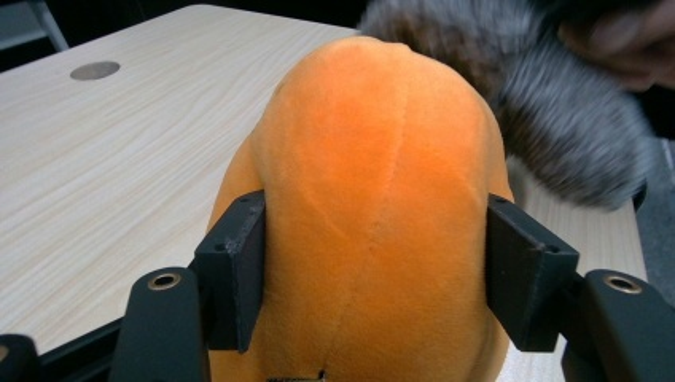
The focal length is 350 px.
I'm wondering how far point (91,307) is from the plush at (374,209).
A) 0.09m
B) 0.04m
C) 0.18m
C
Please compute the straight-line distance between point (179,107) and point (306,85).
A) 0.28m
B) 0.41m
A
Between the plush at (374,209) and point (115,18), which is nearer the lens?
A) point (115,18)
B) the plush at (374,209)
B
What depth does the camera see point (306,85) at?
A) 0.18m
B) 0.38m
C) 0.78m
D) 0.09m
D
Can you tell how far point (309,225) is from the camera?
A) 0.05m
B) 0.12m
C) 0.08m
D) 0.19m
C
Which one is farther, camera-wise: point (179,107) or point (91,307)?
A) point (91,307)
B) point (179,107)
B
